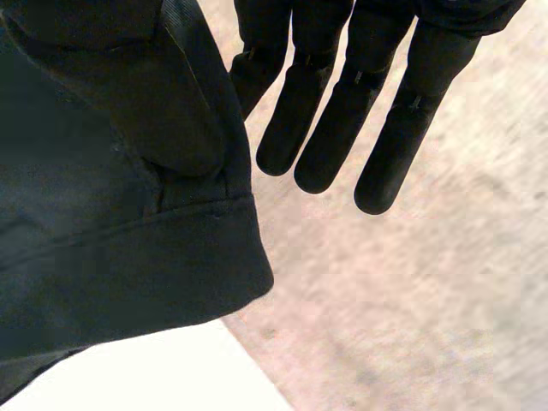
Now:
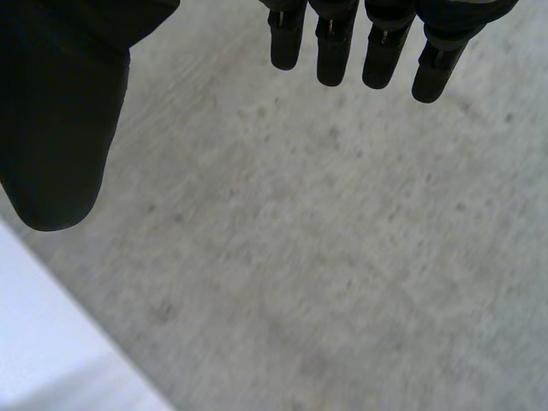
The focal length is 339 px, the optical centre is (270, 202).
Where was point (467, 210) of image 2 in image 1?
[493, 274]
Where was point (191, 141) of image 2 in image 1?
[282, 219]
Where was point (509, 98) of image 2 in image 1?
[541, 177]
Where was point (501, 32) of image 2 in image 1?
[536, 115]
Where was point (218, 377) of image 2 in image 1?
[302, 376]
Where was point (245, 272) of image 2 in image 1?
[318, 310]
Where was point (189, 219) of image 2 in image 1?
[282, 272]
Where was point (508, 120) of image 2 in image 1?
[538, 196]
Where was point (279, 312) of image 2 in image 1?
[341, 339]
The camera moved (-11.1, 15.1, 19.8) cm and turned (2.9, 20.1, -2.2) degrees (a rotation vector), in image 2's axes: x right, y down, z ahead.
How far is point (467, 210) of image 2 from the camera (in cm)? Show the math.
In image 1: (493, 274)
Lens distortion: small
With the camera's turn undone = (493, 274) rotated by (-2.9, -20.1, 2.2) degrees = (349, 286)
Disparity in x = 349 - 467 = -118 px
Pixels from centre = 349 - 270 = 79 px
Depth = (focal length × move right - pixels from centre × move ahead) / disparity = (339 × (-11.1) - 79 × 19.8) / (-118) = (-3762.9 - 1564.2) / (-118) = -5327.1 / (-118) = 45.1 cm
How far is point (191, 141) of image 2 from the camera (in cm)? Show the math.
In image 1: (282, 219)
Lens distortion: small
With the camera's turn undone = (282, 219) rotated by (-2.9, -20.1, 2.2) degrees = (158, 236)
Disparity in y = 236 - 141 = 95 px
Pixels from centre = 236 - 202 = 34 px
Depth = (focal length × move down - pixels from centre × move ahead) / disparity = (339 × 15.1 - 34 × 19.8) / 95 = (5118.9 - 673.2) / 95 = 4445.7 / 95 = 46.8 cm
